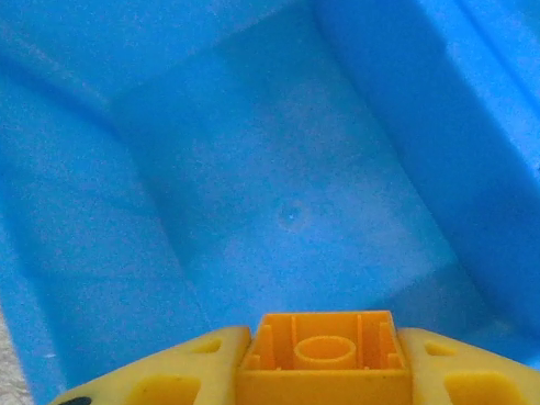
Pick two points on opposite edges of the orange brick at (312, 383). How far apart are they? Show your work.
True size ≈ 3.0 cm
Edge pixels: (237, 383), (412, 383)
Size in the image = 412 − 237 = 175 px
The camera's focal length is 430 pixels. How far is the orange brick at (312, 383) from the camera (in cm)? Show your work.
Distance = focal length × true size / size in the image = 430 × 3.0 / 175 = 7.4 cm
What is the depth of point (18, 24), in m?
0.171
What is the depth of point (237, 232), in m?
0.224
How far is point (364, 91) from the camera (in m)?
0.223
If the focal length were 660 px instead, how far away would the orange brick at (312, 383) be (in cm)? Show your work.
Distance = focal length × true size / size in the image = 660 × 3.0 / 175 = 11.3 cm
